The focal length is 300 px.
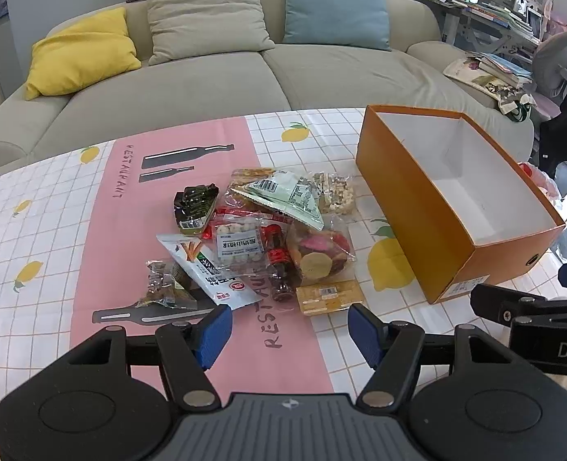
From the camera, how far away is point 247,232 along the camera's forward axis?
371mm

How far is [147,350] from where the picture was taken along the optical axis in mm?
86

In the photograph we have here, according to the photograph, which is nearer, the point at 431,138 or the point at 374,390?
the point at 374,390

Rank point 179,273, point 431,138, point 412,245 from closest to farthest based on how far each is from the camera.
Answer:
1. point 179,273
2. point 412,245
3. point 431,138

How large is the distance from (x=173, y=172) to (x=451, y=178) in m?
0.51

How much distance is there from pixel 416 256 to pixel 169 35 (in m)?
1.04

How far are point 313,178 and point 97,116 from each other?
60.9cm

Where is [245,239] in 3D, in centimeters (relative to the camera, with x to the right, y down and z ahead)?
(-4.6, 1.0, 36.1)

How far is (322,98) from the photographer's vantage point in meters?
0.72

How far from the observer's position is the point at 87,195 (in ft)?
1.50

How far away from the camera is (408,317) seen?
1.076 feet

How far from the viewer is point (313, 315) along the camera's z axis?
1.019 ft

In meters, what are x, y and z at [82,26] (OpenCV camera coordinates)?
(-0.774, -0.787, 0.775)

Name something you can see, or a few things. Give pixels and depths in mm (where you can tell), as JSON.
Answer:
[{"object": "tablecloth", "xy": [42, 226], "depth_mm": 405}, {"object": "flat yellow packet", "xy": [329, 296], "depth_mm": 320}, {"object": "empty orange box", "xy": [452, 194]}]

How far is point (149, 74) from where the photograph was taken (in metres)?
0.80

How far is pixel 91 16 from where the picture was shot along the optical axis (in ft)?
2.65

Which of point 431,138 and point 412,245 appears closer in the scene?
point 412,245

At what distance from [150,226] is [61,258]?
15.5 cm
